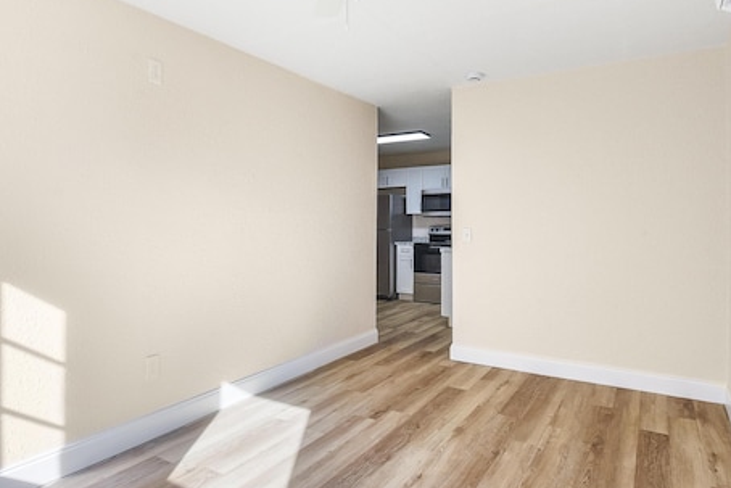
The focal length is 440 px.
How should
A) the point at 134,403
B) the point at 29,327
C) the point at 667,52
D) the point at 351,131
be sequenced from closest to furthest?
1. the point at 29,327
2. the point at 134,403
3. the point at 667,52
4. the point at 351,131

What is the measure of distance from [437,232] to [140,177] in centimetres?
492

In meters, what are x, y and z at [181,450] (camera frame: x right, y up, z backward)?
(-1.00, -1.11, -2.43)

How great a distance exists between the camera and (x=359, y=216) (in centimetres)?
428

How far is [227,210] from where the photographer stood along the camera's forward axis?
298 cm

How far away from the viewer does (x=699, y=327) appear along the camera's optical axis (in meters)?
3.00

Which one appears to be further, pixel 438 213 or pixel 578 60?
pixel 438 213

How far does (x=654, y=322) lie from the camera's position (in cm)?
314

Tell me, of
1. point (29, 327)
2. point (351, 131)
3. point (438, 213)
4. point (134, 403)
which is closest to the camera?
point (29, 327)

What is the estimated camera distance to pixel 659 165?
308 centimetres

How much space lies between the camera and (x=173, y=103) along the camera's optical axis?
261cm

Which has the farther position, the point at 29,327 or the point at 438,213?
the point at 438,213

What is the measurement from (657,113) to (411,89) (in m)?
1.93

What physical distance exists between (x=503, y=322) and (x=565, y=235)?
891 millimetres

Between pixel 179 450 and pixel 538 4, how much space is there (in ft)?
10.2

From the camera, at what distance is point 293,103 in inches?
137

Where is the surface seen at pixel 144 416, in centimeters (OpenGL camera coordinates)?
(-125, -97, -254)

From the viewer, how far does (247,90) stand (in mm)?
3070

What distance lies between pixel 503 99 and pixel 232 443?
10.6 feet

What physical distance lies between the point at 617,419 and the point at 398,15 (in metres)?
2.77

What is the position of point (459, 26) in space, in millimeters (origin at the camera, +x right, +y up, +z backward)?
(574, 1329, -2603)

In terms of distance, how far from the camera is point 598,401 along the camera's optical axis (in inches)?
118
